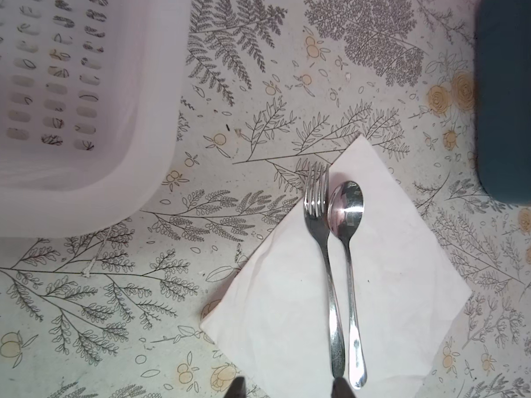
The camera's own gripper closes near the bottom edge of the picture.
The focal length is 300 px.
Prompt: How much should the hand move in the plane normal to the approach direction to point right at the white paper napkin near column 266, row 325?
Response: Left by 1.6 centimetres, down by 7.2 centimetres

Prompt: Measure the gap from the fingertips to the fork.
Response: 16.9 centimetres

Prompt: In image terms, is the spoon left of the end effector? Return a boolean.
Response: False

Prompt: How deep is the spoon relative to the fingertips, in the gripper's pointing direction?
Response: 15.9 centimetres

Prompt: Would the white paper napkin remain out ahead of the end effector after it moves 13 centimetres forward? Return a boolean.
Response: False

